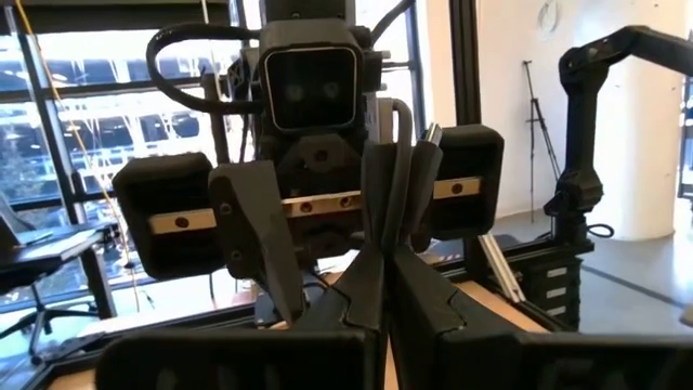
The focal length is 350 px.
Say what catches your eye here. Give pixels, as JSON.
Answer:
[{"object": "black cable", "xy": [396, 210]}]

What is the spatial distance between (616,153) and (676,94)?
1.720 ft

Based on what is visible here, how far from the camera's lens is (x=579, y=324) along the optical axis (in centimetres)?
75.2

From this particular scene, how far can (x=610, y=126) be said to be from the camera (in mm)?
2766

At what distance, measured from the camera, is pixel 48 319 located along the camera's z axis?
239.2 cm

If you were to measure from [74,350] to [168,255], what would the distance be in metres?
0.56

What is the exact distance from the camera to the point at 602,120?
9.179 ft

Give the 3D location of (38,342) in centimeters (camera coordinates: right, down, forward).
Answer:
(-201.8, 93.4, 225.0)

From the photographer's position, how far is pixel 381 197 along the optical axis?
10.5 centimetres

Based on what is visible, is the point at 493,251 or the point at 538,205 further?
the point at 538,205

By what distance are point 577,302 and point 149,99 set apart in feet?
10.32

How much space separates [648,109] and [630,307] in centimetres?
155.0

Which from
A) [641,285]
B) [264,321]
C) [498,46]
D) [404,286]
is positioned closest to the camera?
[404,286]

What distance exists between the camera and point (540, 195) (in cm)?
357.7

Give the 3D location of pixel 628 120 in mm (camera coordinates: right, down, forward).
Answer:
(2144, -599, 2665)

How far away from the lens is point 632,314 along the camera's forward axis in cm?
188.2

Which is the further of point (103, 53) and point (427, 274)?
point (103, 53)

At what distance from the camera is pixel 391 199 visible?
0.338 feet
